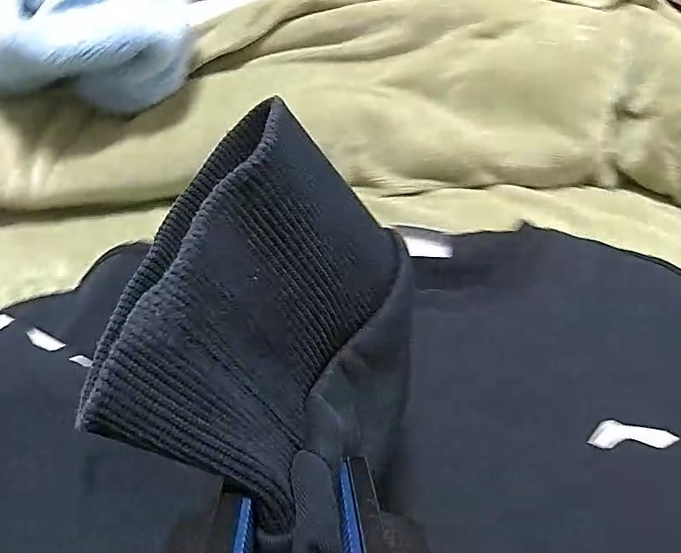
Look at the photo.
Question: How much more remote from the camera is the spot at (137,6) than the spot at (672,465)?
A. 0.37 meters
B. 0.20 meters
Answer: B

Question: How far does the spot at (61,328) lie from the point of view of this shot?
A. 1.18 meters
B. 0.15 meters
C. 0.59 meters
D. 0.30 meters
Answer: D

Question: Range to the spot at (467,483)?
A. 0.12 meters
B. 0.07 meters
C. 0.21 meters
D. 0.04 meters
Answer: C

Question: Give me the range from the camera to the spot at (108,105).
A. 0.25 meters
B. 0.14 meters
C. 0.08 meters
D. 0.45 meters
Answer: D

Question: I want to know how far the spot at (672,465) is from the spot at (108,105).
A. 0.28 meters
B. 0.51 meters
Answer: B

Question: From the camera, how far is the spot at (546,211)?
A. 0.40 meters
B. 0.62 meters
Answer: A

